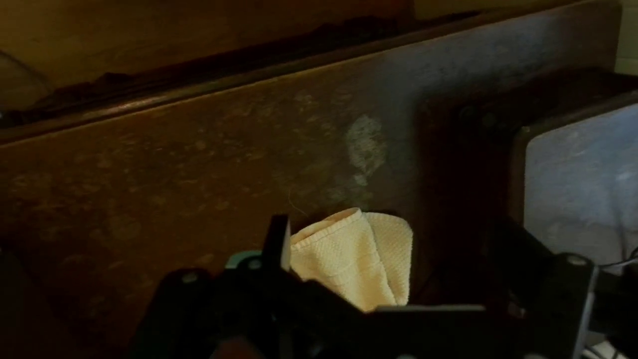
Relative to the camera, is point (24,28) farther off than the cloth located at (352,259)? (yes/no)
Yes
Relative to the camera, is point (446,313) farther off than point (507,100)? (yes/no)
No
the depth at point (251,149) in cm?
42.0
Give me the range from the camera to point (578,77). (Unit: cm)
48.3
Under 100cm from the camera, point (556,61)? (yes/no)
Yes
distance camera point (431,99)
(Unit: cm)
45.7
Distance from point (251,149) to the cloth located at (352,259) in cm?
19.3
